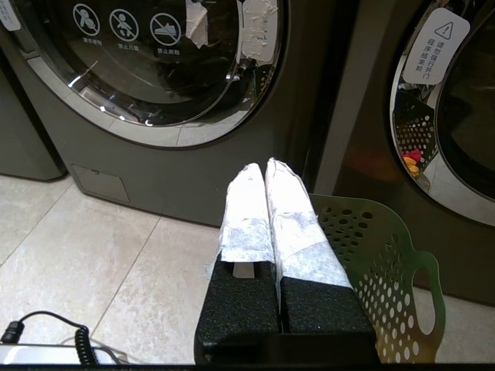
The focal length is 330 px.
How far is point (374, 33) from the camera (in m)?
0.467
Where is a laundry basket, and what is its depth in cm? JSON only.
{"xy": [364, 228], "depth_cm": 67.8}
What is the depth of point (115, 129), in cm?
76.1
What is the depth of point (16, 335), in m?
0.579
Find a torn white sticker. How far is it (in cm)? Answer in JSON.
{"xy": [444, 30], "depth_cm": 41.9}
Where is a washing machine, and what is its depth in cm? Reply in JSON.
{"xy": [444, 148], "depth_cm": 53.1}
